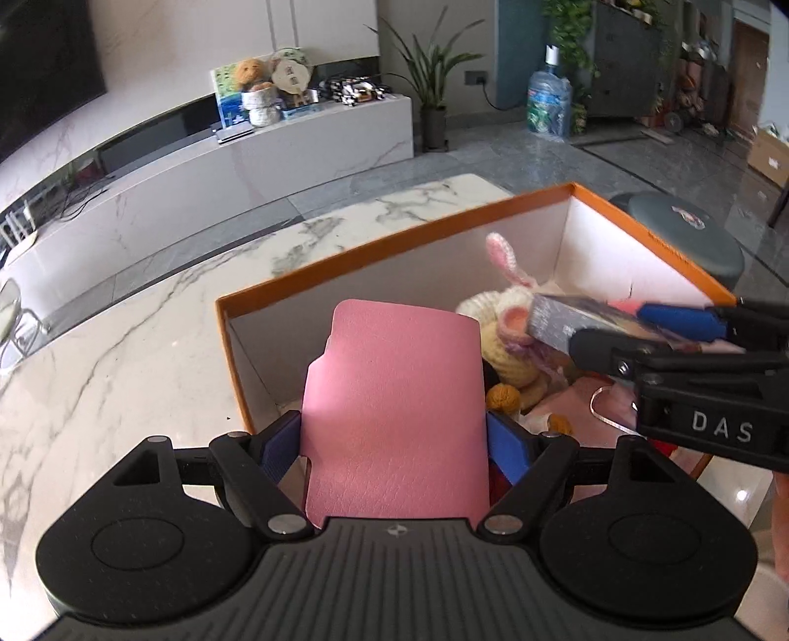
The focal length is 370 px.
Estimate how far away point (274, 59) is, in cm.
115.3
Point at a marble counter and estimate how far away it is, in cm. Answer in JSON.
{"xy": [124, 321], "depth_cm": 36.4}
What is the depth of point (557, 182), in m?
1.429
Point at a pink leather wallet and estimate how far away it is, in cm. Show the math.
Pixel: (395, 405)
Edge pixels: (301, 413), (485, 412)
Size in the image = sqrt((485 - 301)^2 + (413 - 412)^2) = 184 px
Physical size ≈ 7.3 cm
Depth = focal length * physical size / size in the image = 370 * 7.3 / 184 = 14.7 cm
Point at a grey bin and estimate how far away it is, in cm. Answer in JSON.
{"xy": [691, 227], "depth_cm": 43.6}
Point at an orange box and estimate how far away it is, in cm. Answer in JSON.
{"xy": [395, 237], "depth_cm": 22.6}
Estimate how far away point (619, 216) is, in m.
0.244
